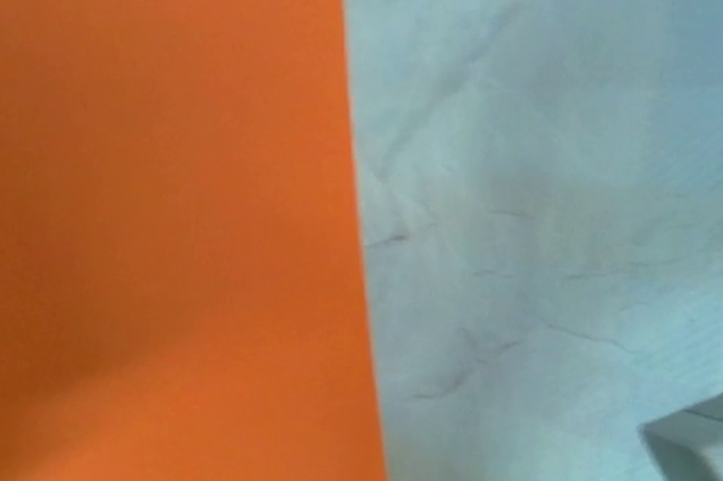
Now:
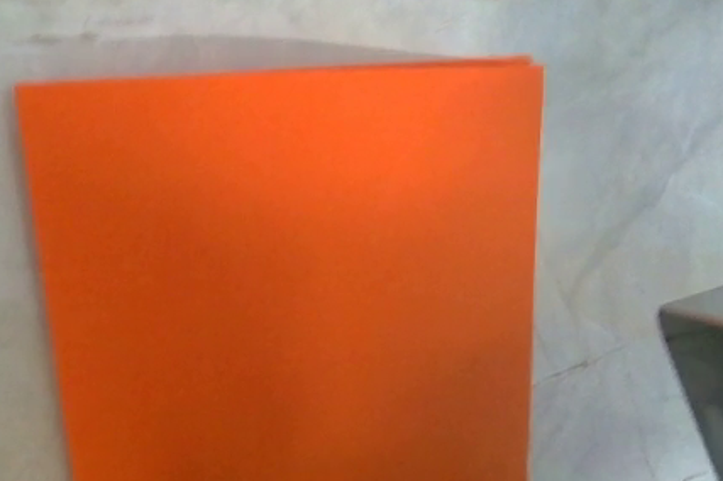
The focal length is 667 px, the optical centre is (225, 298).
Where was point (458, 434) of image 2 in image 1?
[278, 299]
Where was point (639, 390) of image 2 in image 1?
[454, 264]
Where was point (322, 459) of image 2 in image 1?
[141, 320]
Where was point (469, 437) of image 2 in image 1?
[290, 303]
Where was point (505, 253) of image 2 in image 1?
[313, 127]
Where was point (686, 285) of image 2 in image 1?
[494, 167]
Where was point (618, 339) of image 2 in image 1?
[432, 215]
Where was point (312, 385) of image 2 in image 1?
[124, 247]
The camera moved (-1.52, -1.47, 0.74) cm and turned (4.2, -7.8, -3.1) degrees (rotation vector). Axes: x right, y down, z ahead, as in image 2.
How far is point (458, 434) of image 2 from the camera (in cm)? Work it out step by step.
In image 1: (278, 299)
Lens distortion: small
Corrected for the turn = (278, 299) rotated by (-4.2, 7.8, 3.1) degrees = (370, 354)
Disparity in x = 370 - 458 = -88 px
Pixels from centre = 370 - 225 = 145 px
Depth = (focal length * move right - pixels from centre * move ahead) / disparity = (667 * (-1.52) - 145 * 0.74) / (-88) = (-1013.84 - 107.3) / (-88) = -1121.14 / (-88) = 12.7 cm
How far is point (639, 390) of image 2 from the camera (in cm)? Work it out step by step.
In image 1: (454, 264)
Lens distortion: small
Corrected for the turn = (454, 264) rotated by (-4.2, 7.8, 3.1) degrees = (561, 328)
Disparity in x = 561 - 639 = -78 px
Pixels from centre = 561 - 225 = 336 px
Depth = (focal length * move right - pixels from centre * move ahead) / disparity = (667 * (-1.52) - 336 * 0.74) / (-78) = (-1013.84 - 248.64) / (-78) = -1262.48 / (-78) = 16.2 cm
